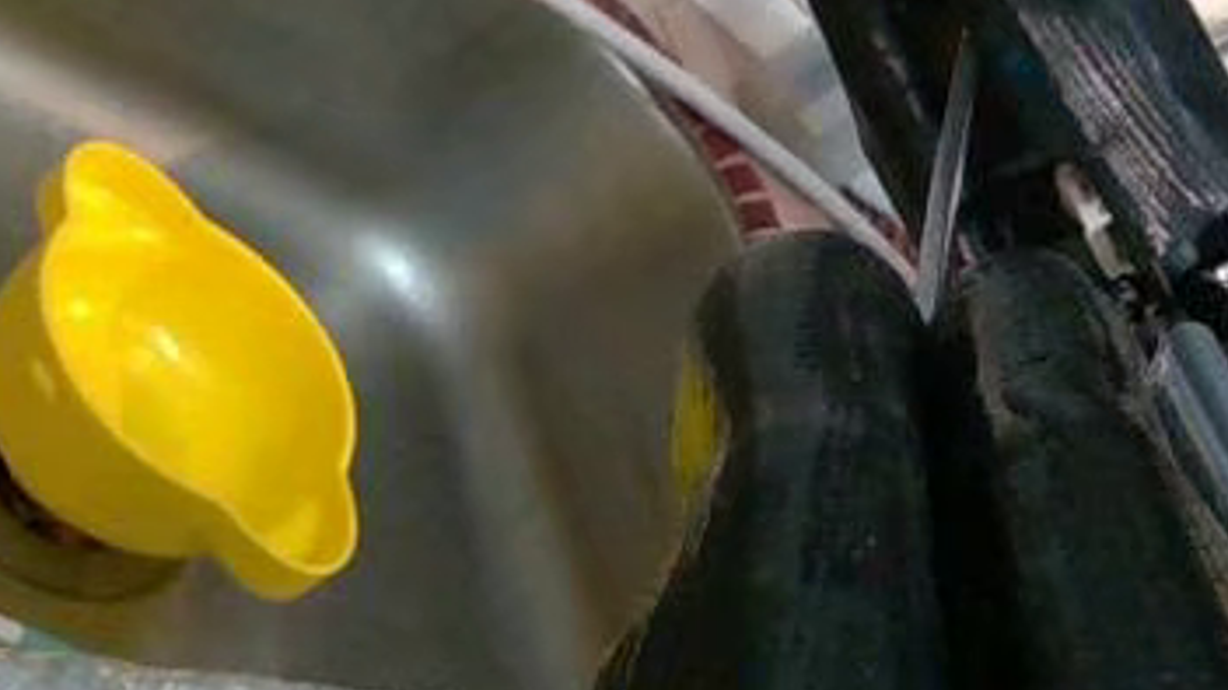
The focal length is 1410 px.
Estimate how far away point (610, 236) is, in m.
0.58
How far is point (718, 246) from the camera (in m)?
0.56
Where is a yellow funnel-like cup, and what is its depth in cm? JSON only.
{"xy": [159, 383], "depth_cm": 42.5}
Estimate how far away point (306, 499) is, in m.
0.42
